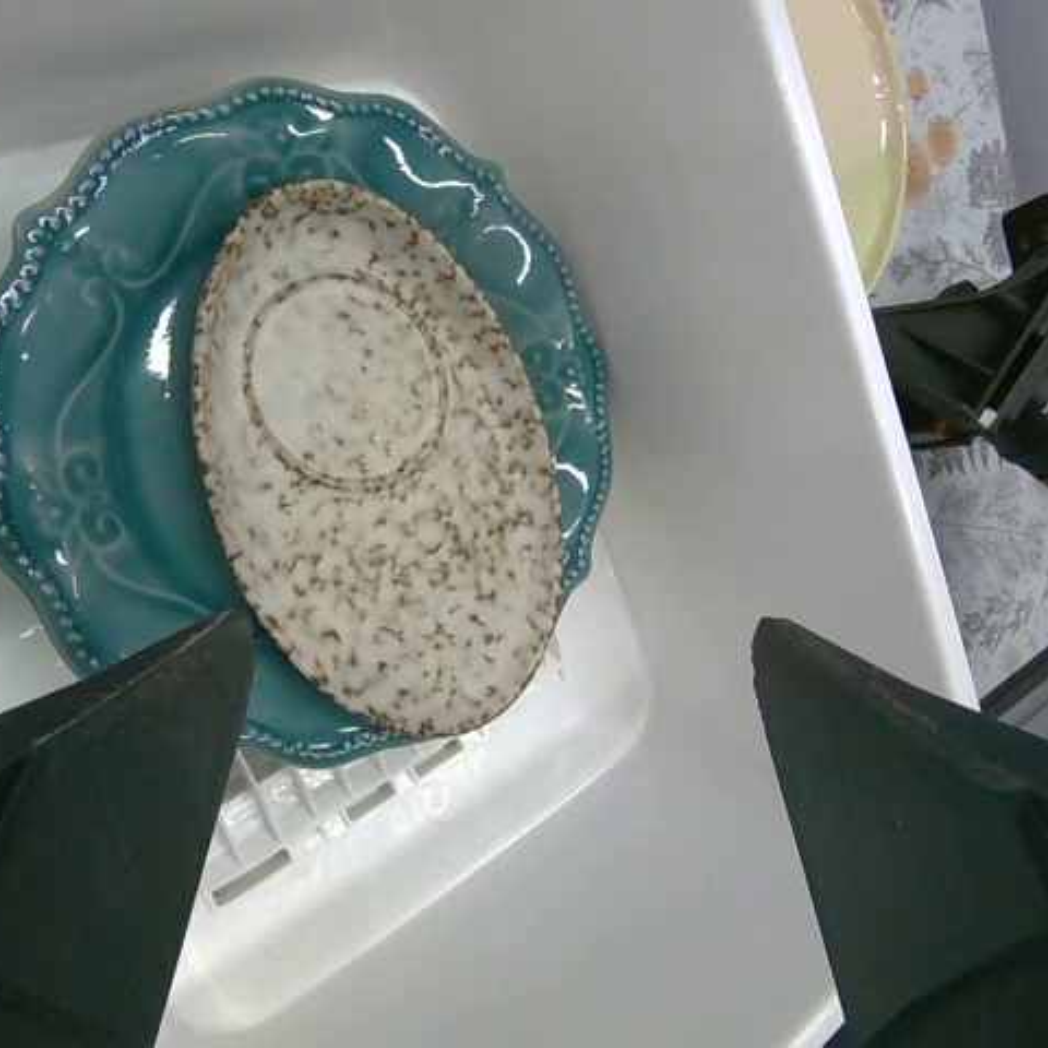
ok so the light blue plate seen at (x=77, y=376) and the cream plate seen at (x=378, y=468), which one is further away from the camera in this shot The cream plate
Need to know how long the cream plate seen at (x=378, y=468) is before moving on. Roughly 17.3 centimetres
